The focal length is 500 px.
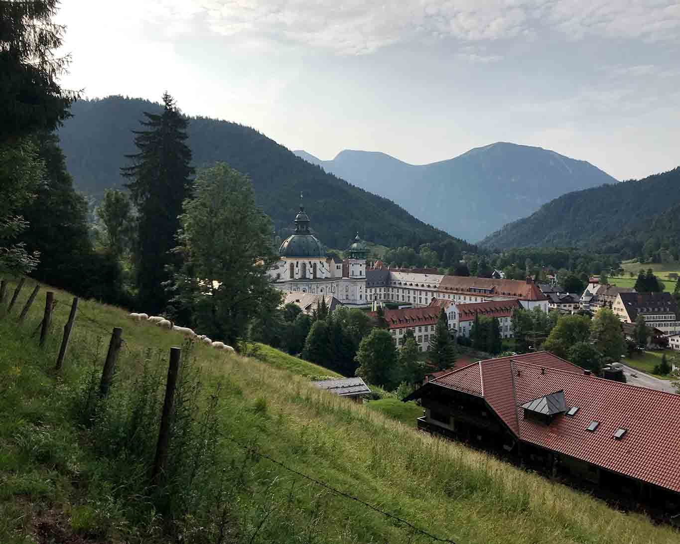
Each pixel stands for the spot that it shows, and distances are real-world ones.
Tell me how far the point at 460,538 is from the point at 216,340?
65.6ft

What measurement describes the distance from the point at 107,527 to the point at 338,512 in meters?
3.17

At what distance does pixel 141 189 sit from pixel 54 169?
5382 millimetres

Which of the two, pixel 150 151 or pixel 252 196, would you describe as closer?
pixel 252 196

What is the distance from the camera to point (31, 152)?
16609 mm

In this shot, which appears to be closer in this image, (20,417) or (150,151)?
(20,417)

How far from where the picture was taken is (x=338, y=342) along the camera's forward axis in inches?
2509

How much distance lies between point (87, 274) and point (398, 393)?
28.5m

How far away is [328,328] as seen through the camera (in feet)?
211

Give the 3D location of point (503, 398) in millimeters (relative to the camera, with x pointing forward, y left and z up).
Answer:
(24016, -7796, -6026)

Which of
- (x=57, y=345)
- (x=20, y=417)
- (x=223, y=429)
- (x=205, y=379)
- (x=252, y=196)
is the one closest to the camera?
(x=20, y=417)

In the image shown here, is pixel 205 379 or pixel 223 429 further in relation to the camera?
pixel 205 379

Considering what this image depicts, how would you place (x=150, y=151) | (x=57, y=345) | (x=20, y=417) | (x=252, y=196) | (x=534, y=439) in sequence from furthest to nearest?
(x=150, y=151), (x=252, y=196), (x=534, y=439), (x=57, y=345), (x=20, y=417)

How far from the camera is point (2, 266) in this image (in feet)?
54.0

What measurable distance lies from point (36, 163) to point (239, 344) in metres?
14.9

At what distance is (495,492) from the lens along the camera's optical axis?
1041cm

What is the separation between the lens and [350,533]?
6625 mm

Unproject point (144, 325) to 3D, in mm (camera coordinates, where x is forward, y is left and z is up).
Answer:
(19766, 7669, -2083)

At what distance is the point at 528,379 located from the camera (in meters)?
25.0

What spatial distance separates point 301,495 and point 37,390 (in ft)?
14.1

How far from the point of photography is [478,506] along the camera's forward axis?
31.1 feet

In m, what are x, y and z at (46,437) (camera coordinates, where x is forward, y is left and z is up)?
(6.16, 3.60, -2.03)

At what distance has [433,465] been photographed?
10969mm
